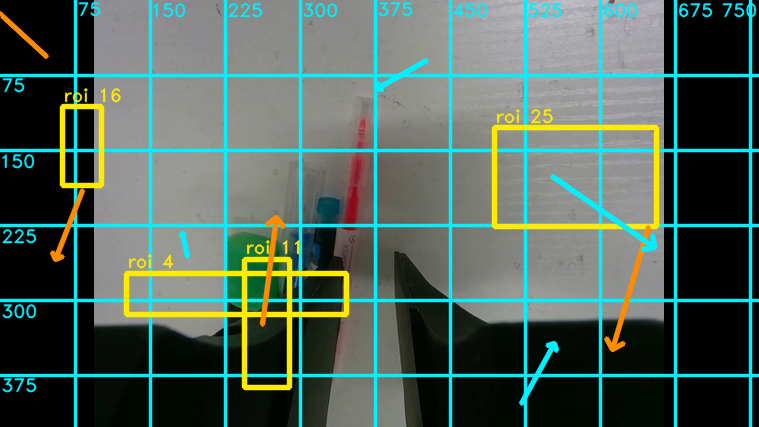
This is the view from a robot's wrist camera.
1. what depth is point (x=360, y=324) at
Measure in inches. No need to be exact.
7 inches
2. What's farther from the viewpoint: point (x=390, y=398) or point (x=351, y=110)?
point (x=390, y=398)
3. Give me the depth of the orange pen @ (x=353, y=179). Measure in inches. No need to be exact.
6 inches
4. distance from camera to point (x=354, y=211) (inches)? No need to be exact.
6 inches
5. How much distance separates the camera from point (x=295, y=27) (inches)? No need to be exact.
5 inches
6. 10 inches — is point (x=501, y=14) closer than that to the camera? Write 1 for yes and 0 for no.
1
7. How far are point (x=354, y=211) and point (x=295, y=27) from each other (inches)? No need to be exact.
3 inches
